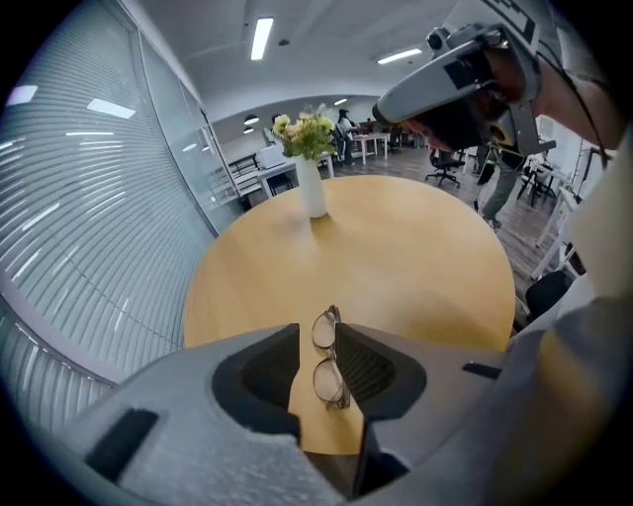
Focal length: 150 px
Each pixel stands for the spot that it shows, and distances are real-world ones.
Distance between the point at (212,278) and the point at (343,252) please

about 39.7 cm

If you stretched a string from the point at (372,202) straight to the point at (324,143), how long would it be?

about 26.2 cm

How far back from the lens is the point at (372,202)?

about 51.2 cm

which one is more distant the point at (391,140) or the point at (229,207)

the point at (391,140)

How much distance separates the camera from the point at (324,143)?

about 36.4 cm

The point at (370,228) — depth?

about 40.4 cm

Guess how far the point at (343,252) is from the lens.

about 35.9 cm

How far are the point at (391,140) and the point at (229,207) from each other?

about 536.1 cm

